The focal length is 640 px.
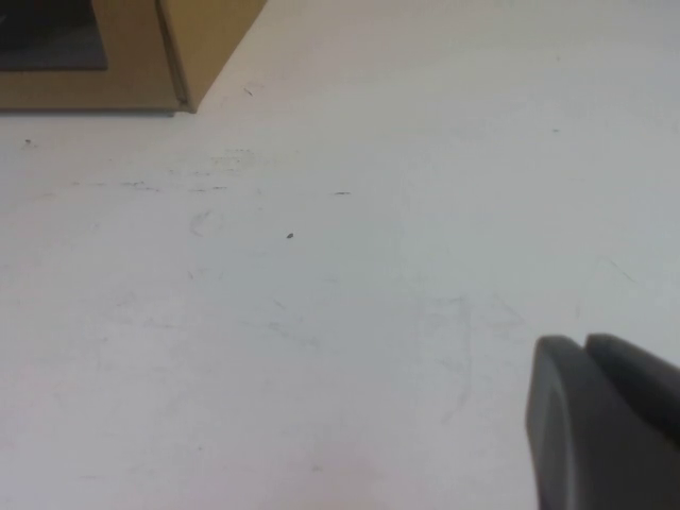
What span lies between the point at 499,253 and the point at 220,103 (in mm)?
267

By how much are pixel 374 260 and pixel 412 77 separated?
224 millimetres

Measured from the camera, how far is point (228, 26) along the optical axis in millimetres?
559

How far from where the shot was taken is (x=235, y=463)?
0.259 meters

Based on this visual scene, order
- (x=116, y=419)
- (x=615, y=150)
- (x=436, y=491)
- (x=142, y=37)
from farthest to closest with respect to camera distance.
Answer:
(x=142, y=37)
(x=615, y=150)
(x=116, y=419)
(x=436, y=491)

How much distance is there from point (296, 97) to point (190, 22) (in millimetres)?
94

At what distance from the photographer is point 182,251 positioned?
1.200 ft

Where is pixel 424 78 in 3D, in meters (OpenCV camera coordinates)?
(0.074, -0.150, 0.505)

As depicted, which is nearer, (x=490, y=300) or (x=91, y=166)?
(x=490, y=300)

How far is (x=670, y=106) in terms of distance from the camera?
1.439 ft

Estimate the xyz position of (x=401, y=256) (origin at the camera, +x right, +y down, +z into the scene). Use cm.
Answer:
(3.8, -0.7, 34.6)

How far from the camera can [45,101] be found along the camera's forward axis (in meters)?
0.502

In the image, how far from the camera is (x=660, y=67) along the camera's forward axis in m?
0.484

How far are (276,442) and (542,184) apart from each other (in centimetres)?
22.7

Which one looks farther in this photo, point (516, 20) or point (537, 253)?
point (516, 20)

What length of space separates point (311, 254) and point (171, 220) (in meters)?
0.096

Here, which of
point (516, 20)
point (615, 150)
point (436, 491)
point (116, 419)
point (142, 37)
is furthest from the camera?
point (516, 20)

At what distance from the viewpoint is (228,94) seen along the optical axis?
51.3 centimetres

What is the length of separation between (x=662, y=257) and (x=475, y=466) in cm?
16.0

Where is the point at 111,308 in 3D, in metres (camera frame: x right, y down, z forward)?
(-0.114, 0.021, 0.334)

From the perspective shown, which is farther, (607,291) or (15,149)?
(15,149)

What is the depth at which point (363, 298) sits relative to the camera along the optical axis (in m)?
0.324

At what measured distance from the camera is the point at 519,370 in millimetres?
282
